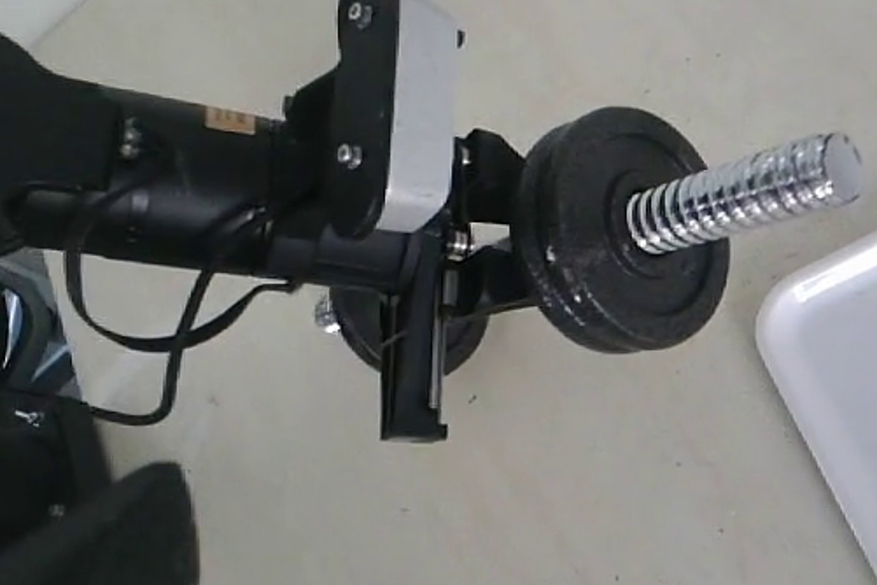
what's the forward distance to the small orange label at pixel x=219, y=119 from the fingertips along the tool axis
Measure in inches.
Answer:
7.0 in.
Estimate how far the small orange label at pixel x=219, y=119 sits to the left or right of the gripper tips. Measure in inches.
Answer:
Left 4.1 in.
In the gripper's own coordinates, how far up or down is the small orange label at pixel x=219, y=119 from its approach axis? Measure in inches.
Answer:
Up 1.0 in.
